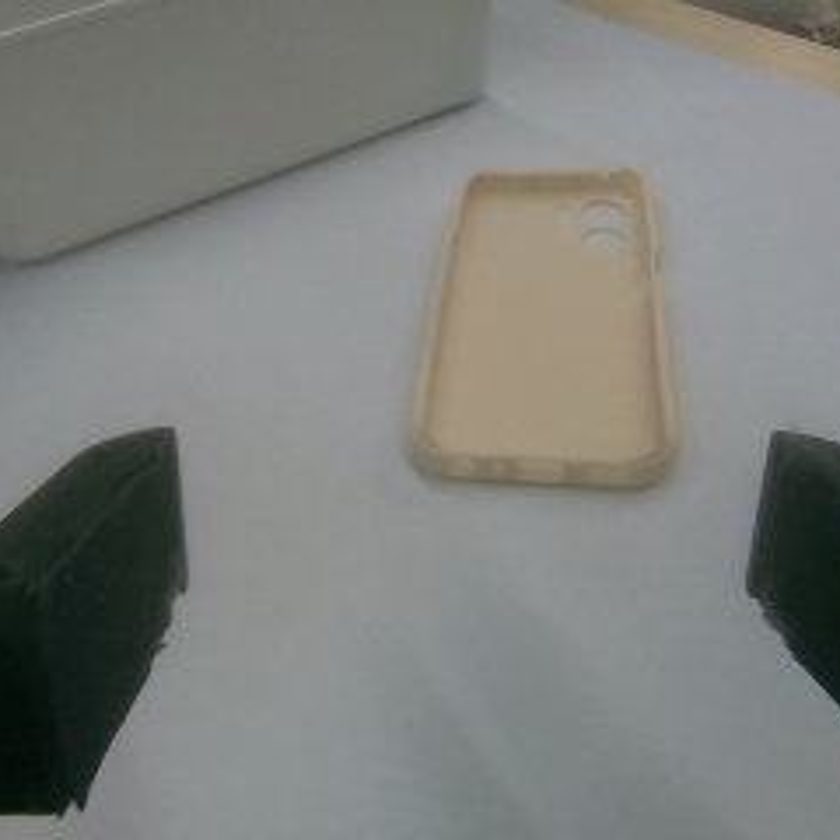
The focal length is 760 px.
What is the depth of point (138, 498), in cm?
8.2
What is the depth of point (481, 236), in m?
0.319
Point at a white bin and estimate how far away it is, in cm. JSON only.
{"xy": [92, 110], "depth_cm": 30.7}
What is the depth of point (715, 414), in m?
0.242
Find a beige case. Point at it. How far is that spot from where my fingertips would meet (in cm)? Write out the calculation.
Where the fingertips would meet: pixel (458, 464), depth ≈ 11.2 cm
Beige case: pixel (544, 407), depth ≈ 25.1 cm
Ahead = object depth − fingertip depth = 25.1 − 11.2 = 13.9 cm
Right of the fingertips ≈ 3.9 cm
Down from the fingertips ≈ -1.0 cm
Straight-line distance = √(ahead² + right² + down²) = √(13.9² + 3.9² + (-1.0)²) = 14.5 cm
